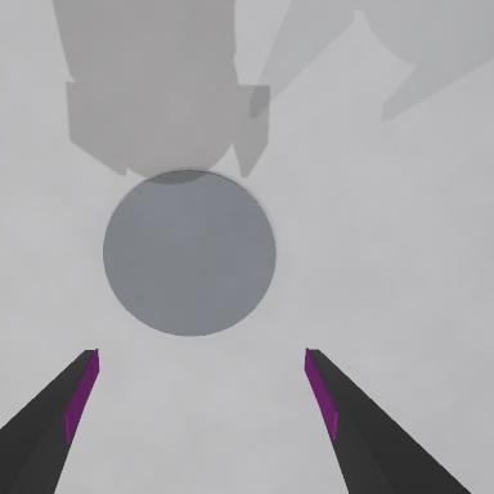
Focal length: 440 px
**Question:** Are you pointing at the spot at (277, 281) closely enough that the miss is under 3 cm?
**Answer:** nope

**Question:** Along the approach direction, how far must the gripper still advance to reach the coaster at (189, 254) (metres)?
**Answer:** 0.14

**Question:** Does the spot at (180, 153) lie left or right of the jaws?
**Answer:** left

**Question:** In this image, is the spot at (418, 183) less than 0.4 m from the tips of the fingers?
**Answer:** yep

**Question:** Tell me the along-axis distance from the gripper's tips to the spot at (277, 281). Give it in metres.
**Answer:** 0.14

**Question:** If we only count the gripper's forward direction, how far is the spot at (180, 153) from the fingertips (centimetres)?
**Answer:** 14

